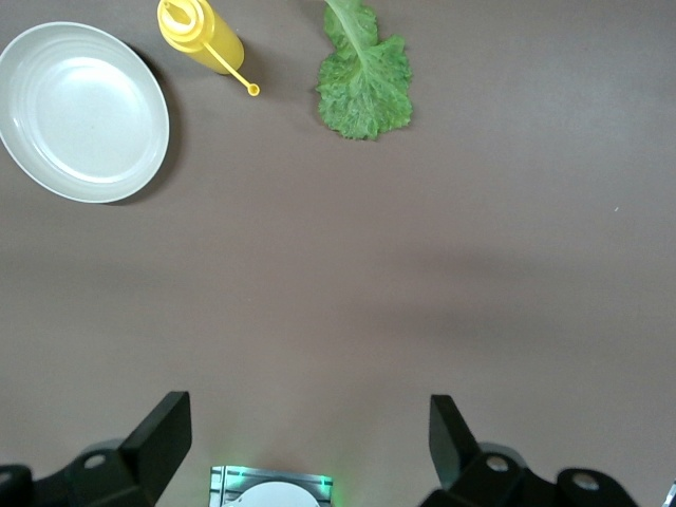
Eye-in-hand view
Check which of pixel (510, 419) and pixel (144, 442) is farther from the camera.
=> Pixel (510, 419).
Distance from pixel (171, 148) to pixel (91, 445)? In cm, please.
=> 48.1 cm.
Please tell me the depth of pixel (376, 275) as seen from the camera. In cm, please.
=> 55.8 cm.
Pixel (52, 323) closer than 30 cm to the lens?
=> No.
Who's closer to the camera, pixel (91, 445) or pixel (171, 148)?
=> Pixel (171, 148).
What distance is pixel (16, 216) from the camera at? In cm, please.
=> 52.7 cm.
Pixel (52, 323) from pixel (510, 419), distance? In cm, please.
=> 69.3 cm.
